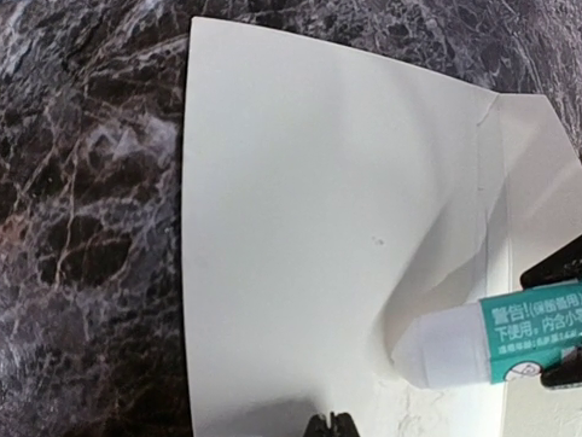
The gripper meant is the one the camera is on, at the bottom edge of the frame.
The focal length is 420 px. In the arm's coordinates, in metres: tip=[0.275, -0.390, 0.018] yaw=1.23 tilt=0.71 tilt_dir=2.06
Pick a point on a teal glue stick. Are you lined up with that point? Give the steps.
Teal glue stick: at (502, 338)
Spot straight below the gripper: (322, 424)
Error right in the picture ~ 0.032 m
Error up in the picture ~ 0.022 m
Picture right, in the arm's axes = (cos(yaw), sin(yaw)) = (cos(1.23), sin(1.23)) = (0.334, 0.942)
Picture up, in the arm's axes = (-sin(yaw), cos(yaw)) = (-0.942, 0.334)
Move = error right * picture right + error up * picture up = 0.032 * (0.334, 0.942) + 0.022 * (-0.942, 0.334) = (-0.010, 0.037) m
Target = tip + move = (0.275, -0.390) + (-0.010, 0.037) = (0.265, -0.353) m
Distance to move = sqrt((-0.010)**2 + 0.037**2) = 0.038 m
Lined up (within 0.02 m)? 0.038 >= 0.02, so no
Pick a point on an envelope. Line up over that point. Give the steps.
Envelope: at (368, 191)
Spot straight below the gripper: (322, 424)
Error right in the picture ~ 0.014 m
Error up in the picture ~ 0.059 m
Picture right, in the arm's axes = (cos(yaw), sin(yaw)) = (cos(1.23), sin(1.23)) = (0.334, 0.942)
Picture up, in the arm's axes = (-sin(yaw), cos(yaw)) = (-0.942, 0.334)
Move = error right * picture right + error up * picture up = 0.014 * (0.334, 0.942) + 0.059 * (-0.942, 0.334) = (-0.051, 0.033) m
Target = tip + move = (0.275, -0.390) + (-0.051, 0.033) = (0.224, -0.357) m
Distance to move = sqrt((-0.051)**2 + 0.033**2) = 0.061 m
Lined up before moving (within 0.02 m)? 0.061 >= 0.02, so no
